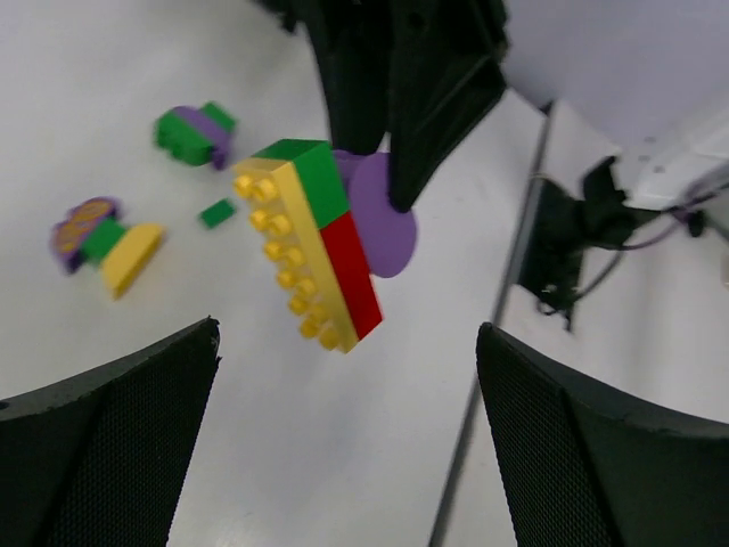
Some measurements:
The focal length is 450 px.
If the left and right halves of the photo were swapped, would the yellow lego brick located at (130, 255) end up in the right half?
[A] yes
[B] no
A
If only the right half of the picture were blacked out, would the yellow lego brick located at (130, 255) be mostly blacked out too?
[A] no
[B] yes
A
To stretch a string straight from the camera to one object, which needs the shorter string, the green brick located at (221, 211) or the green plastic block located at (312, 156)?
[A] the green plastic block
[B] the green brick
A
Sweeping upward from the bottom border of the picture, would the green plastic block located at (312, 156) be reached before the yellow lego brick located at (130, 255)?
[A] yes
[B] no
B
